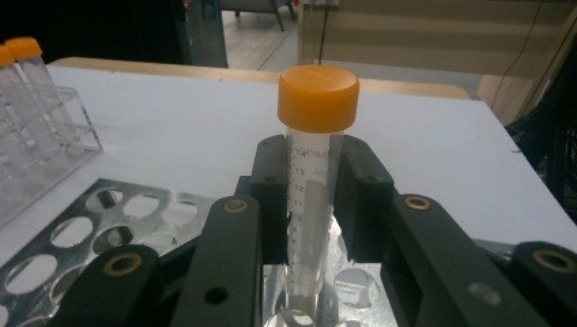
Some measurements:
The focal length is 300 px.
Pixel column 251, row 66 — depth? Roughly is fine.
Somewhere near 2.5 metres.
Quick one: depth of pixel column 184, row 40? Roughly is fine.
I'd estimate 1.5 metres.
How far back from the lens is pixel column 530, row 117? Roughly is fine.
Around 1.2 metres.
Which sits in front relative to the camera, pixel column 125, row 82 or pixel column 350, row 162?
It looks like pixel column 350, row 162 is nearer.
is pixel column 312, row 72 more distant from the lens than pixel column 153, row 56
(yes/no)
No
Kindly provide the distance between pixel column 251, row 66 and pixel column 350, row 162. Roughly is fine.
That's roughly 2.6 metres.
